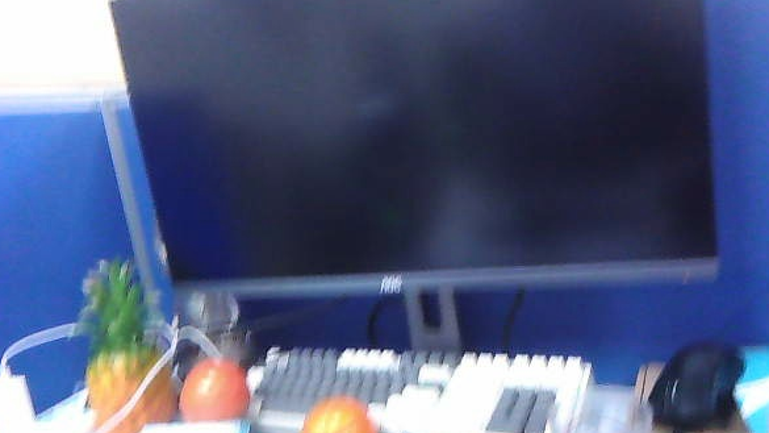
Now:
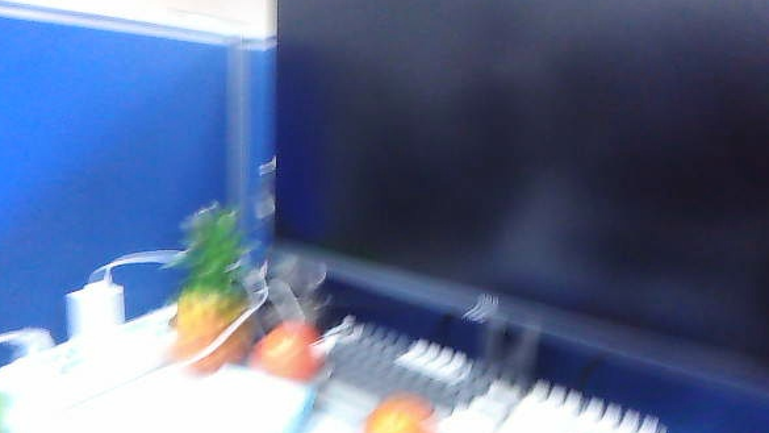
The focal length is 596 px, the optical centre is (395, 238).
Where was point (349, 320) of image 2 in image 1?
[273, 352]
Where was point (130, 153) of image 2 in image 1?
[5, 239]
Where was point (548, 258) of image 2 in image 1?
[434, 221]
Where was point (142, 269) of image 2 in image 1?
[43, 351]
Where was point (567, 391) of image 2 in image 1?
[493, 355]
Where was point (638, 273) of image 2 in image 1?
[515, 209]
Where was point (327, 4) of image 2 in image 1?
[166, 38]
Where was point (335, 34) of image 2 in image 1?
[181, 65]
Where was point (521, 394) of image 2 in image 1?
[450, 369]
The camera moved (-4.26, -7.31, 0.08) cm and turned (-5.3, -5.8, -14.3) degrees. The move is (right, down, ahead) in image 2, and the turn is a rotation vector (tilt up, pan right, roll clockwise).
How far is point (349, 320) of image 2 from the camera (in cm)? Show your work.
Match in image 1: (273, 352)
Lens distortion: small
Corrected for the turn = (273, 352) rotated by (5.3, 5.8, 14.3) degrees = (318, 270)
Shift in y = 270 - 320 = -50 px
Pixels from centre = 270 - 238 = 32 px
Depth = (focal length · move down - pixels from centre · move ahead) / shift = (596 · (-7.31) - 32 · 0.08) / (-50) = (-4356.76 - 2.56) / (-50) = -4359.32 / (-50) = 87.2 cm
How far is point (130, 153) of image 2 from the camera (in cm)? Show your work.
Match in image 1: (5, 239)
Lens distortion: small
Corrected for the turn = (5, 239) rotated by (5.3, 5.8, 14.3) degrees = (100, 101)
Shift in y = 101 - 153 = -52 px
Pixels from centre = 101 - 238 = -137 px
Depth = (focal length · move down - pixels from centre · move ahead) / shift = (596 · (-7.31) - (-137) · 0.08) / (-52) = (-4356.76 - (-10.96)) / (-52) = -4345.8 / (-52) = 83.6 cm
